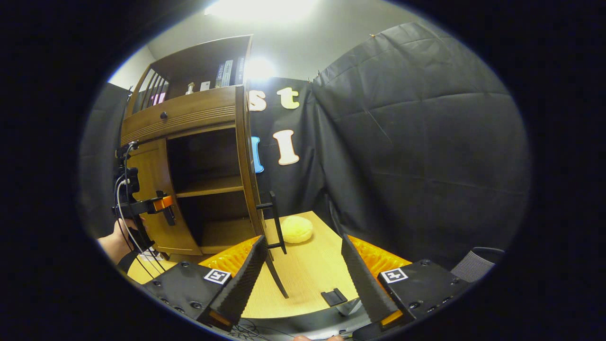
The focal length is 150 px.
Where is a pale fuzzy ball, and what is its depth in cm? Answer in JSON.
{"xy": [297, 228], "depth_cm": 65.9}
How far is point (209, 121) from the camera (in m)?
0.382
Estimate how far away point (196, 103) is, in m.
0.359
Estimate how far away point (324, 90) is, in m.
1.127
